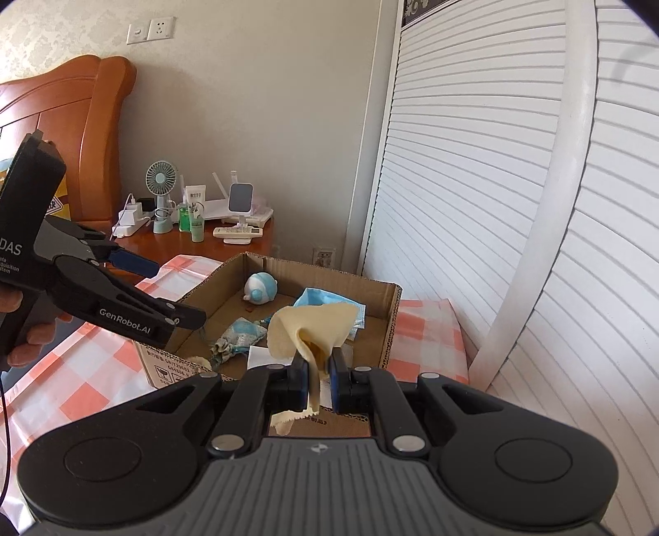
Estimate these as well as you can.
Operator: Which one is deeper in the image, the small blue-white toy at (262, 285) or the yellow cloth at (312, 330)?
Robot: The small blue-white toy.
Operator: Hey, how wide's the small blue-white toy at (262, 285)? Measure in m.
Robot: 0.048 m.
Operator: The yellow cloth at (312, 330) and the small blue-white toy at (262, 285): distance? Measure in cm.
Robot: 30.9 cm.
